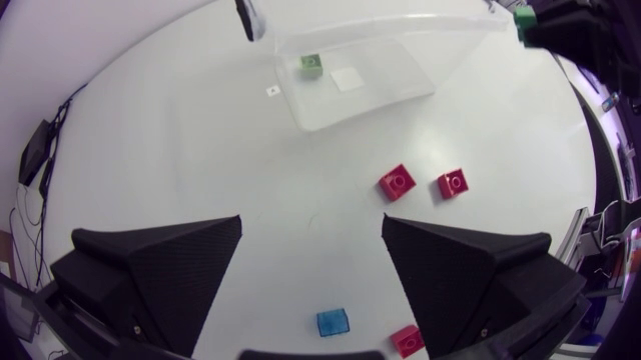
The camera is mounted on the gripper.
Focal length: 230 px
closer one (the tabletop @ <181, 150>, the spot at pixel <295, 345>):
spot at pixel <295, 345>
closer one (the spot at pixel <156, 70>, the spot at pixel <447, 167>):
spot at pixel <447, 167>
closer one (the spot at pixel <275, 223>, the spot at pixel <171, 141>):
spot at pixel <275, 223>
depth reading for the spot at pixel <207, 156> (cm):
28.6
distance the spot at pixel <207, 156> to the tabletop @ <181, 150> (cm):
4.8
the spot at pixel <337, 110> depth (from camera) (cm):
30.3
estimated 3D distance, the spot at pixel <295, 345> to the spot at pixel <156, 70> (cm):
52.1
